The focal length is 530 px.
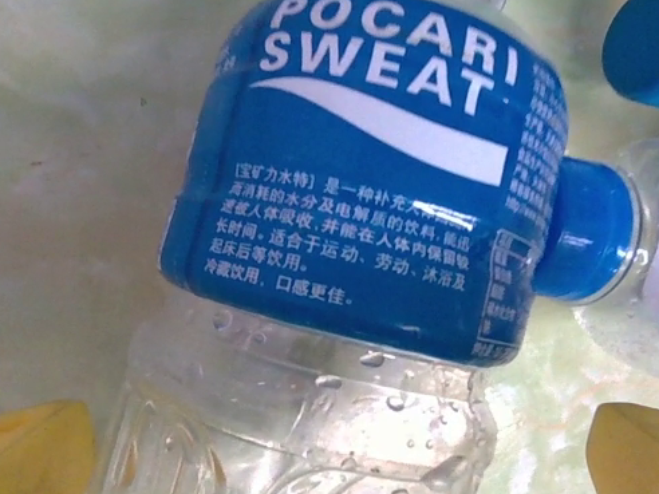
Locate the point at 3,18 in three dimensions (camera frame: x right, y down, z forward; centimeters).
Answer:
(-6.5, -4.6, 10.3)

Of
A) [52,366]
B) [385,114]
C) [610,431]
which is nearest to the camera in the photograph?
[385,114]

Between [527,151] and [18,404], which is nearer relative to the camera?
[527,151]

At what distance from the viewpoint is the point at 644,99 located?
5.06 inches

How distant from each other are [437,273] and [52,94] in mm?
88

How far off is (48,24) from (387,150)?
0.278ft

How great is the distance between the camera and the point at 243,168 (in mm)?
65

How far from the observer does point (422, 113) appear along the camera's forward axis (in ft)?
0.21

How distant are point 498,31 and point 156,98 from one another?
7.5 cm

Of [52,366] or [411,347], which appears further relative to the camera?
[52,366]

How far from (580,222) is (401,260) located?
2.04 inches

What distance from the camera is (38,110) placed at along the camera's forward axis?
10.6cm

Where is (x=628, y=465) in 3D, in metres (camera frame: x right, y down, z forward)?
(0.047, 0.035, 0.083)

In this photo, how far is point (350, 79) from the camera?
2.50 inches

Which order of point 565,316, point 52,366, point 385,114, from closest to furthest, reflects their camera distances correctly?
point 385,114 < point 52,366 < point 565,316

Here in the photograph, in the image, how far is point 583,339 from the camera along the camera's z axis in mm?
155

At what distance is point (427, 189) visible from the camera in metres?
0.06

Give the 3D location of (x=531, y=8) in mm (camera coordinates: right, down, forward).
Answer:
(57, -68, 146)

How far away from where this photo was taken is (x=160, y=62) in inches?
4.47

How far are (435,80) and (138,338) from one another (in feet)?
0.26

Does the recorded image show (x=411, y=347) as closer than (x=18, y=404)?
Yes

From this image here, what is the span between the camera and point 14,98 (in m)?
0.10
